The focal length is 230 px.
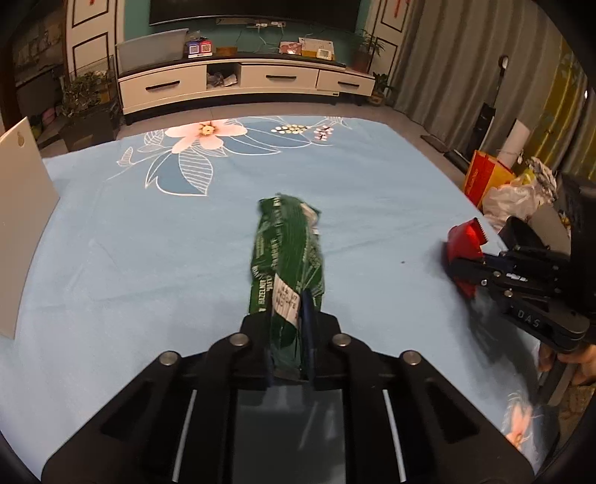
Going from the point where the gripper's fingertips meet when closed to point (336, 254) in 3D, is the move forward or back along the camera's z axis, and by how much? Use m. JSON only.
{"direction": "forward", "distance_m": 0.043}

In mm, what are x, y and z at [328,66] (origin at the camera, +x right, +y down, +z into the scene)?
(307, -1341, 1384)

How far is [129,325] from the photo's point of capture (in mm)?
114

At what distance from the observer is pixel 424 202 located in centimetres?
23.9

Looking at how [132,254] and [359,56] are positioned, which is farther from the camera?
[359,56]

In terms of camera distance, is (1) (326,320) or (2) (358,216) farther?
(2) (358,216)

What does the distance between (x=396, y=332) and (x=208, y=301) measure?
5.07 inches

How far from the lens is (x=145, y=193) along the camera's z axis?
187 mm

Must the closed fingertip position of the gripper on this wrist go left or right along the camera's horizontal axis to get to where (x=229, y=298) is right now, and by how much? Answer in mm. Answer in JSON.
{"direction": "left", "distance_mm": 38}

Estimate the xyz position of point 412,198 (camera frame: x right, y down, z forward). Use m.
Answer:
(0.146, -0.048, 0.239)

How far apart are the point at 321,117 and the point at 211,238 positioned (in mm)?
293

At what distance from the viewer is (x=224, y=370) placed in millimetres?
62

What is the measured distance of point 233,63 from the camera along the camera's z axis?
120.3cm

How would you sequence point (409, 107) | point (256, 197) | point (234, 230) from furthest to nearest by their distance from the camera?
point (409, 107), point (256, 197), point (234, 230)

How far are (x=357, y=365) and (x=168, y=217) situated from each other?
0.576ft

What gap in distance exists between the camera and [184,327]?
0.402 feet

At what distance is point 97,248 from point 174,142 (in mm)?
169

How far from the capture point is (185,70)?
1043mm

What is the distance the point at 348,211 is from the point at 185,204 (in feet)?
0.483

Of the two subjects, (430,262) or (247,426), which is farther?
(430,262)

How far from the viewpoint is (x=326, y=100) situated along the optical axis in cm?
166.5

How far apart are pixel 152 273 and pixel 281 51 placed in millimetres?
1972

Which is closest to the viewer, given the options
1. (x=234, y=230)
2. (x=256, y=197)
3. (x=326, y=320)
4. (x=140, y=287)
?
(x=326, y=320)

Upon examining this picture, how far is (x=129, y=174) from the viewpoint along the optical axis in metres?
0.202

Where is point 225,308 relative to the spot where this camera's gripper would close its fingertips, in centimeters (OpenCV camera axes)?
(-3.9, 0.8, 0.5)

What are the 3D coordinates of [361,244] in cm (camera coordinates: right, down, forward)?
(6.0, 0.5, 18.3)

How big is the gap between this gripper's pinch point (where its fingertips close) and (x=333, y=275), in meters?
0.045
